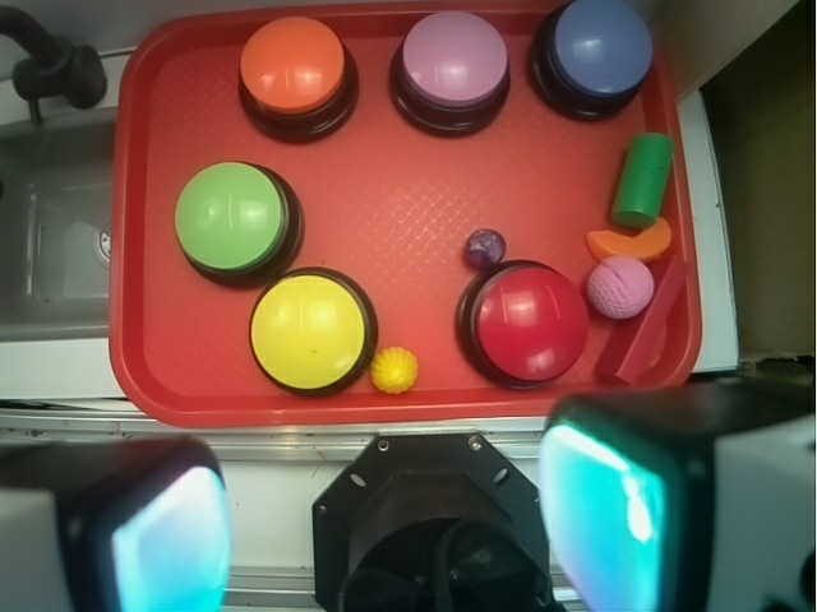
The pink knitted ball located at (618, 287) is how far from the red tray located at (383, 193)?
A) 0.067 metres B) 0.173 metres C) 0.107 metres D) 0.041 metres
B) 0.173 metres
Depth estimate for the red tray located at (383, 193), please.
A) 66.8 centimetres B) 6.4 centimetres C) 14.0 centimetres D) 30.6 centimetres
D) 30.6 centimetres
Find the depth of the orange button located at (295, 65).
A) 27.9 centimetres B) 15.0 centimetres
A) 27.9 centimetres
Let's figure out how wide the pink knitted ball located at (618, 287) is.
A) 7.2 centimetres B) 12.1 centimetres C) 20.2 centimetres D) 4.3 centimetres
D) 4.3 centimetres
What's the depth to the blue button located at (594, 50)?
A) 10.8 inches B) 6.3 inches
A) 10.8 inches
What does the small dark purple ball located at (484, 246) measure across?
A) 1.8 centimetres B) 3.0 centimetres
B) 3.0 centimetres
